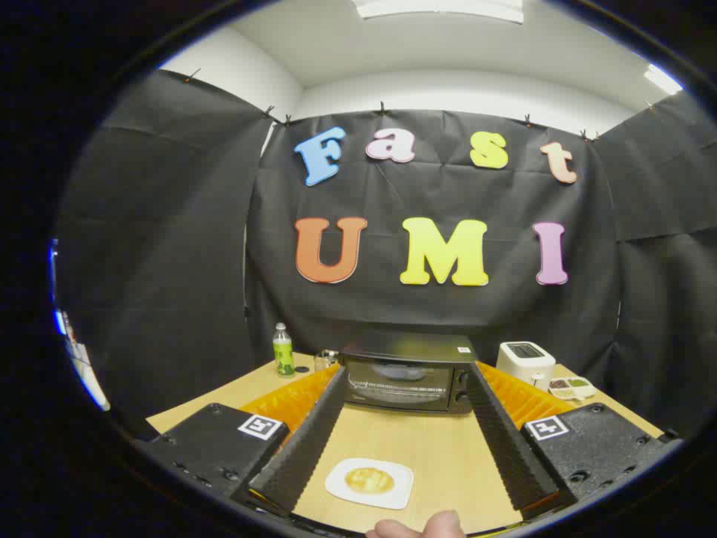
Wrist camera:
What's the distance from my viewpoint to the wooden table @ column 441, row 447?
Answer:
348 mm
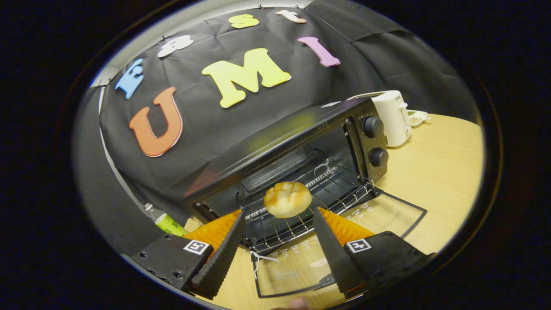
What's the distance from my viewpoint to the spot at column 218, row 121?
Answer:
495 mm
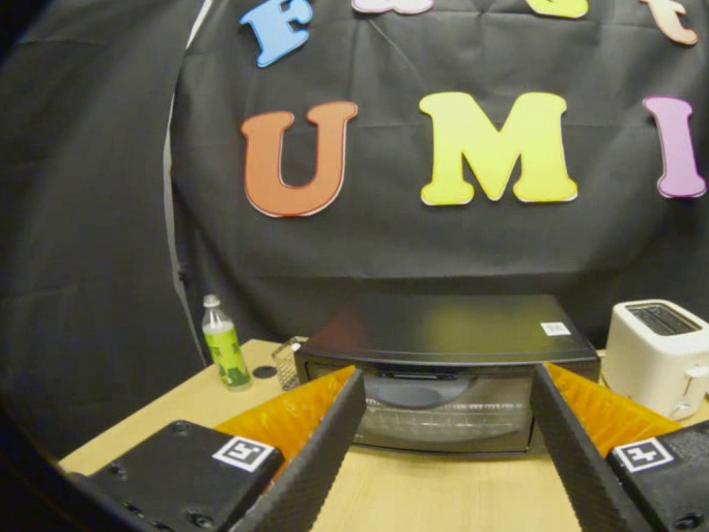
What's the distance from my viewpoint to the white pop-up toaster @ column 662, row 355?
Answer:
259 mm
